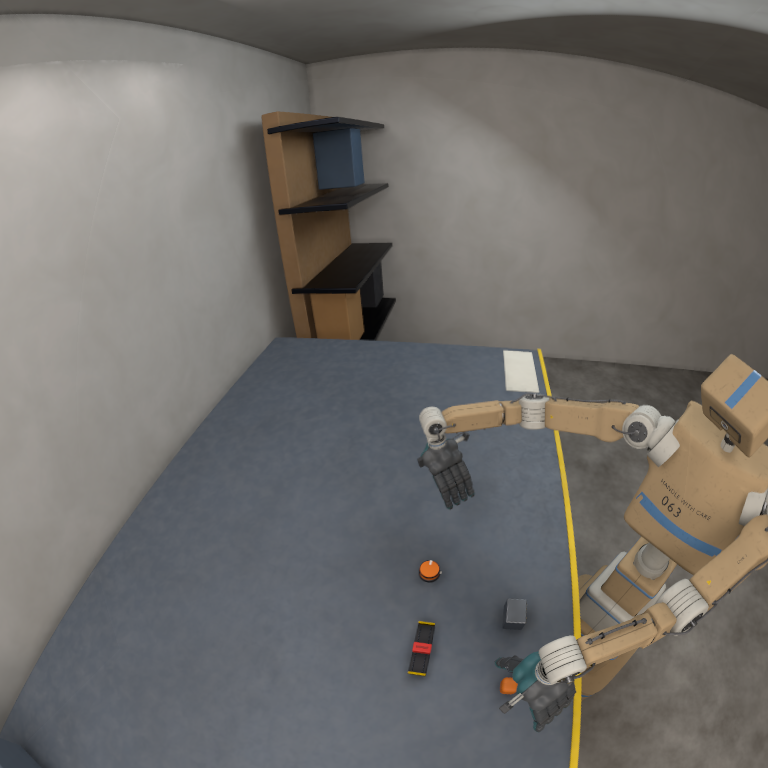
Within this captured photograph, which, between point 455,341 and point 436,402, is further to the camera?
point 455,341

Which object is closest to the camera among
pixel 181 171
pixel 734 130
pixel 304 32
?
pixel 181 171

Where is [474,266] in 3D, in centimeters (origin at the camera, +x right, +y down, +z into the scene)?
(81.4, -105.7, 335.2)

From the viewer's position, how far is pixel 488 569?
1.114 metres

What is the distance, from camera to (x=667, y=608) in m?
0.557

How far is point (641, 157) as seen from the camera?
2.391m

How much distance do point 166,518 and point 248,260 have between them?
1644 millimetres

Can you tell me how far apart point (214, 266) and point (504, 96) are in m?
2.554

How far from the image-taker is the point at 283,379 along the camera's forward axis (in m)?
2.111

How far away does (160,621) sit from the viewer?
3.178 feet

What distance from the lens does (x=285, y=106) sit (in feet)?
7.871

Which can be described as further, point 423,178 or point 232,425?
point 423,178

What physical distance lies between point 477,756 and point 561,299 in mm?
3479

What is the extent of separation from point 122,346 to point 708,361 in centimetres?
494.4

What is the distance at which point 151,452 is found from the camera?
1606mm

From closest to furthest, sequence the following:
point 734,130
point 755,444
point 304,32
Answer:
point 755,444, point 304,32, point 734,130

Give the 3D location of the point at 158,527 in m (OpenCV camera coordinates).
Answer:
(-0.888, 0.565, 1.294)

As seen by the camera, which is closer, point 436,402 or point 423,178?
point 436,402

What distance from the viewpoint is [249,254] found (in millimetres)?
2311

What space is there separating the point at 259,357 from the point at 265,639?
1718 millimetres

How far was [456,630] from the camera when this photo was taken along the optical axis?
95.6 cm

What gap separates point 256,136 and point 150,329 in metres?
1.518

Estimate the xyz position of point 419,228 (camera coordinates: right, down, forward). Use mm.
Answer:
(313, -1373, 3264)
